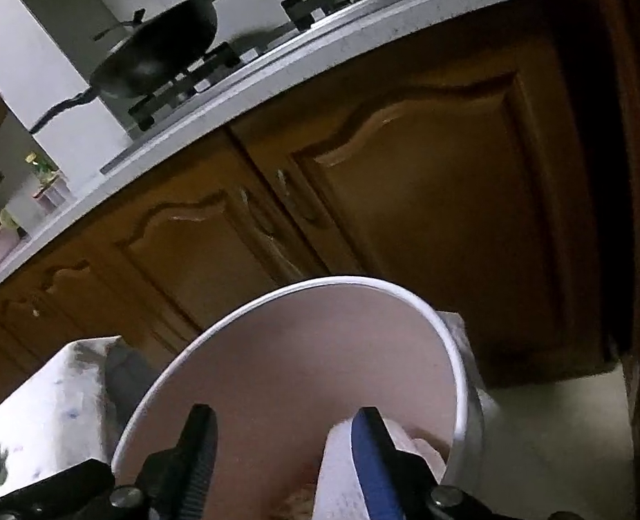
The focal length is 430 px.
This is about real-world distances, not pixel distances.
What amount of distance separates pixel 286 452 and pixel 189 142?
0.472 m

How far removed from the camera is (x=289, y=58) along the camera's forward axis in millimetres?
521

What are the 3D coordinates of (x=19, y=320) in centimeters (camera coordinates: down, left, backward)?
(18.9, 104.6, -120.6)

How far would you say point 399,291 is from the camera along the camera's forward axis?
0.206 metres

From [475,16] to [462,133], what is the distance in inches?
6.13

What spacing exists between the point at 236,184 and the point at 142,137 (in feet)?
1.006

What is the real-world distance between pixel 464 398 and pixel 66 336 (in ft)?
4.414

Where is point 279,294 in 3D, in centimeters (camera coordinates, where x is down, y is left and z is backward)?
(2.1, 2.5, -26.2)

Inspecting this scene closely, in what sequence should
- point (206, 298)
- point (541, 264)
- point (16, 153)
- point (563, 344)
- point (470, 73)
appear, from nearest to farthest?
point (470, 73) < point (541, 264) < point (563, 344) < point (206, 298) < point (16, 153)

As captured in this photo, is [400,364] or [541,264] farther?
[541,264]

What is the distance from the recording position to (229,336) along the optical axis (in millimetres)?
267

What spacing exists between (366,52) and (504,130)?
0.196m

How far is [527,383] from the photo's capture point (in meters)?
0.801

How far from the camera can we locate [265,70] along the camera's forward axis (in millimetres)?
536

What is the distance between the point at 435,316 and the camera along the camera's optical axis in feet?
0.587

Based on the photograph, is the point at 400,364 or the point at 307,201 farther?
the point at 307,201

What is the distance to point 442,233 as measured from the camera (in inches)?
24.34

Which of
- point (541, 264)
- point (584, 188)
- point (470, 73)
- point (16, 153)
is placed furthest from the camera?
point (16, 153)

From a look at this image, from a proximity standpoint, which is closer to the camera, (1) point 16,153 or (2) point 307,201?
(2) point 307,201

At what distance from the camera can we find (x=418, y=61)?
1.529ft

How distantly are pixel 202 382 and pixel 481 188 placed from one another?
17.89 inches

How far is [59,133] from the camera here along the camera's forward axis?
3.391ft

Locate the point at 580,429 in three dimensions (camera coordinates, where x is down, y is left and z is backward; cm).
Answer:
(31.2, -52.4, -67.3)
